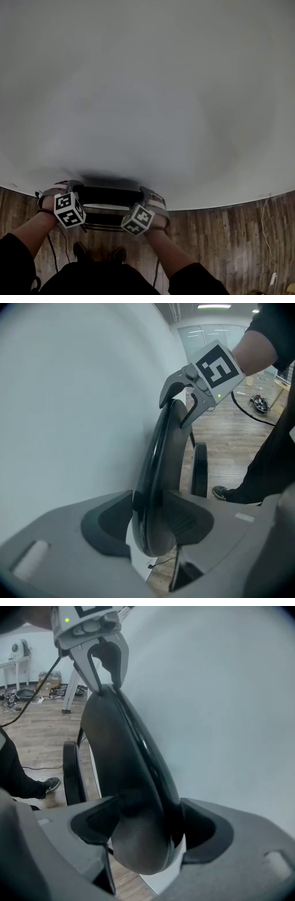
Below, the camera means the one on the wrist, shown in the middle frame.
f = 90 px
Assess if the spot at pixel (103, 433) is at a larger distance from the camera than the spot at pixel (143, 416). Write 1 for yes and 0 for no.
0

Assess if the spot at pixel (73, 481) is at a larger distance from the camera than the spot at pixel (111, 391). Write 1 for yes and 0 for no.
0

Assess if the spot at pixel (218, 405) is at a larger distance from the camera than the spot at pixel (218, 430). Write 1 for yes and 0 for no.
1

In this photo, does the spot at pixel (209, 386) lie less than 7 cm from the point the shot was taken from? Write 1 for yes and 0 for no.
0

how far between the spot at pixel (209, 386) and the spot at pixel (73, 481)
26.1 cm

How distant is the spot at pixel (143, 416) from the spot at pixel (218, 405)?
192.2 cm

